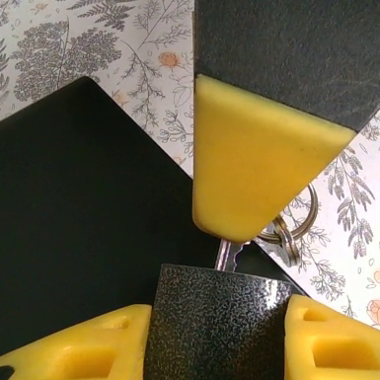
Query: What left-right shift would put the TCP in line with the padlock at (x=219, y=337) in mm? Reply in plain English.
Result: The lateral shift required before the jaws line up with the padlock at (x=219, y=337) is 2 millimetres to the right.
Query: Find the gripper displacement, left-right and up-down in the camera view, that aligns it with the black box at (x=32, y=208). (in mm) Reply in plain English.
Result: The gripper is lined up with the black box at (x=32, y=208) once it moves 55 millimetres to the left and 11 millimetres up.
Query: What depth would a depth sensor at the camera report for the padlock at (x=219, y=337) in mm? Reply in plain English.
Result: The camera's distance to the padlock at (x=219, y=337) comes out to 83 millimetres.
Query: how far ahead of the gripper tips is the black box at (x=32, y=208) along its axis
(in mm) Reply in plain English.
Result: Looking down the gripper's axis, the fingertips are behind the black box at (x=32, y=208) by 34 millimetres.
